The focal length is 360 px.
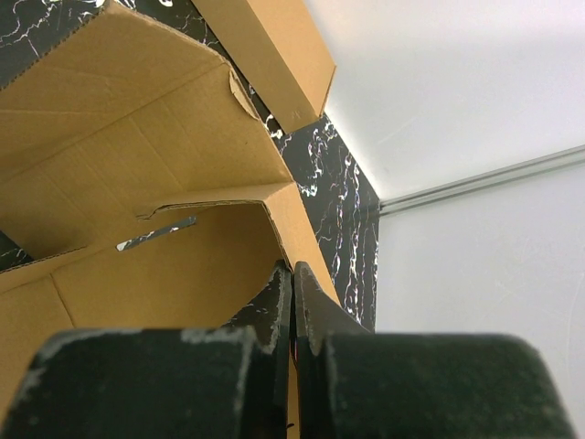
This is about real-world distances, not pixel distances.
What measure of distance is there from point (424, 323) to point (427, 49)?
1.596ft

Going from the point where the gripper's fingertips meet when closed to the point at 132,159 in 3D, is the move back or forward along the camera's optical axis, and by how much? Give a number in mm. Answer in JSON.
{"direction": "forward", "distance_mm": 26}

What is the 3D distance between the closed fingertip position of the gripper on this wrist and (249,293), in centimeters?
5.6

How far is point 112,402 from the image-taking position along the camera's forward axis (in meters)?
0.030

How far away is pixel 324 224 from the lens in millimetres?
580

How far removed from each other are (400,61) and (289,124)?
26.3 cm

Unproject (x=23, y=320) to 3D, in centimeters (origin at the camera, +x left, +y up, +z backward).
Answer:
(16.4, -5.8, -21.3)

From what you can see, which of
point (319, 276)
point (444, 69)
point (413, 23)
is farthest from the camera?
point (444, 69)

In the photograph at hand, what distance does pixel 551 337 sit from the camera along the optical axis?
54.1 centimetres

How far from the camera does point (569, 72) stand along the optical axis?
0.599 meters

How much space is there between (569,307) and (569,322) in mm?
25

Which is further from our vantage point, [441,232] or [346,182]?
[441,232]

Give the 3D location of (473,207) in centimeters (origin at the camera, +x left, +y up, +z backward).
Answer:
(-38.3, 3.5, -77.1)

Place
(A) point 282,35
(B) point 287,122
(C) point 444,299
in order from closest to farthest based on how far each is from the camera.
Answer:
(A) point 282,35, (B) point 287,122, (C) point 444,299

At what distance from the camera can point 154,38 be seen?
102mm

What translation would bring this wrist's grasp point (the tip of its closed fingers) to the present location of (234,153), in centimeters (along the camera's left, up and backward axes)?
(2.7, 5.2, -2.0)

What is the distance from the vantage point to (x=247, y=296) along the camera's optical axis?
7.76 inches

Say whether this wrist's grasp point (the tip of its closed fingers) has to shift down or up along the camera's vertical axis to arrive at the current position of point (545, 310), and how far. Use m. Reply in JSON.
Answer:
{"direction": "down", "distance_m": 0.120}

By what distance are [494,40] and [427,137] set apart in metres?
0.210

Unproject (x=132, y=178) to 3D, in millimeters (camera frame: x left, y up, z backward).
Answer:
(83, 23, -182)

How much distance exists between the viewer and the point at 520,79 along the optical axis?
24.41 inches

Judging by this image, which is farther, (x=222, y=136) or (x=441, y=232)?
(x=441, y=232)

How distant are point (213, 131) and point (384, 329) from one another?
2.047 feet

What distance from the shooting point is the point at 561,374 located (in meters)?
0.506

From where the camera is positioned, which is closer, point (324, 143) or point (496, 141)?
point (324, 143)

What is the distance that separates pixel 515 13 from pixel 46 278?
0.692 meters

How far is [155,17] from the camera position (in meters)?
0.374
